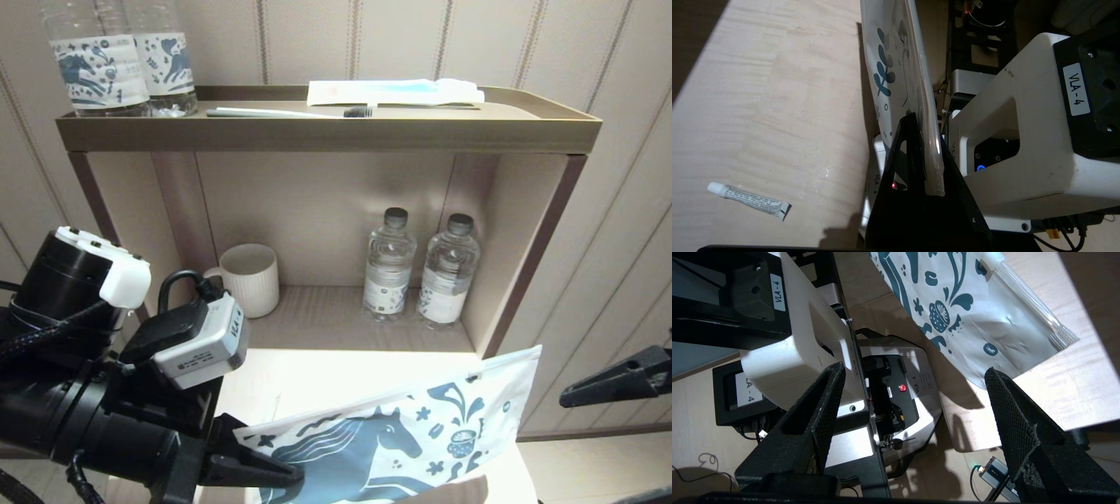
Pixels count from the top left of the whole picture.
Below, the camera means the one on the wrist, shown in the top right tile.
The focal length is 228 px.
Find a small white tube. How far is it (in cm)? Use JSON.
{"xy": [750, 201], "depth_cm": 20.6}
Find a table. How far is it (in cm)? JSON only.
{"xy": [777, 104], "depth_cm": 25.3}
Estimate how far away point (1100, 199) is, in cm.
15.8
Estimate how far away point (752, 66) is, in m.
0.26
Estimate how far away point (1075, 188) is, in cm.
14.7
